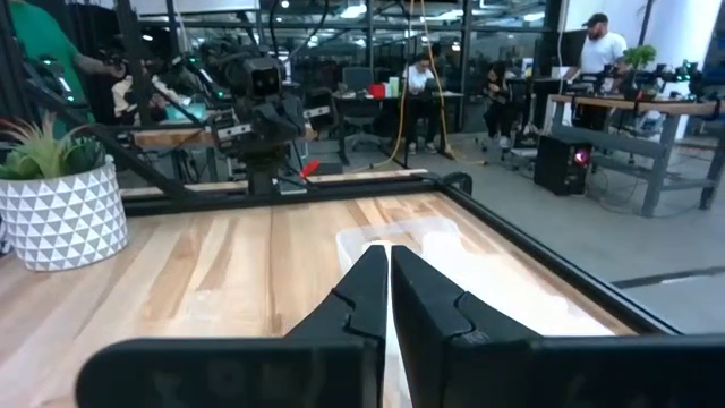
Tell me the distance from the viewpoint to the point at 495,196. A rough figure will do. The point at 495,196 has a depth from the camera of 3.52 m.
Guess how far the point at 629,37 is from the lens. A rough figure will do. In camera coordinates, the point at 629,37 has a depth of 3.98 m.
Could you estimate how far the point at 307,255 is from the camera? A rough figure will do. The camera sees the point at 307,255 at a depth of 0.53 m.
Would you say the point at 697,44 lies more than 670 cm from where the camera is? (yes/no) no
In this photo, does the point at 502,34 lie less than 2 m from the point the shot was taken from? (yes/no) no
